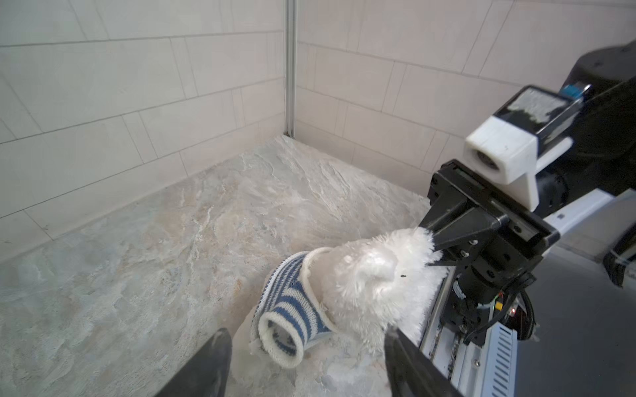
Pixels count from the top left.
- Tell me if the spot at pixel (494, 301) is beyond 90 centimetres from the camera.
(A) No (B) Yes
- A
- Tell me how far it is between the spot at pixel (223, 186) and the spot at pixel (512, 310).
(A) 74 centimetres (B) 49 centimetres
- A
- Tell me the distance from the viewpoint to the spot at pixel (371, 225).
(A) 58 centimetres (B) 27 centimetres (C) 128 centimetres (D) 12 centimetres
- A
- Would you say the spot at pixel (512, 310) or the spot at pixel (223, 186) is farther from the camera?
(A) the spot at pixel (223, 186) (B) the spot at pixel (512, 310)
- A
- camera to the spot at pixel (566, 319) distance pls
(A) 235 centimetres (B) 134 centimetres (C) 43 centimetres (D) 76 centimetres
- C
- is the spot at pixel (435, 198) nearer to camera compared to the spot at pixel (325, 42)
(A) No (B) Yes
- B
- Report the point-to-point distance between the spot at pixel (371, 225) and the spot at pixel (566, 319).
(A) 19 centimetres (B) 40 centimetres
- B
